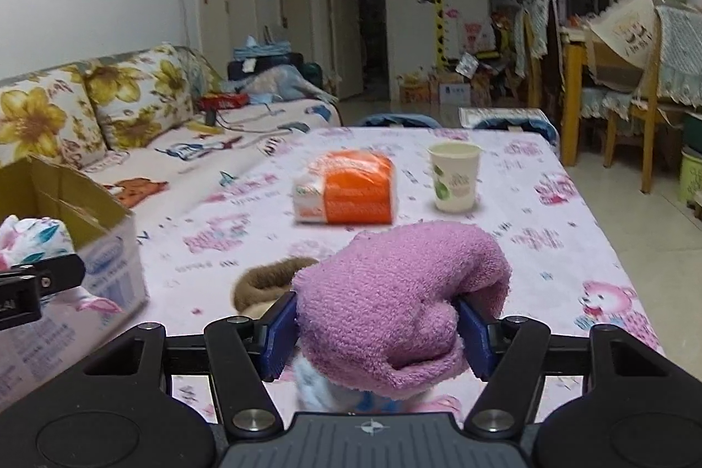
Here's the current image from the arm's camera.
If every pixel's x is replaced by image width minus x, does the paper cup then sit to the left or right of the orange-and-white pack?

left

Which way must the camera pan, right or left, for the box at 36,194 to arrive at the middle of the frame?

left

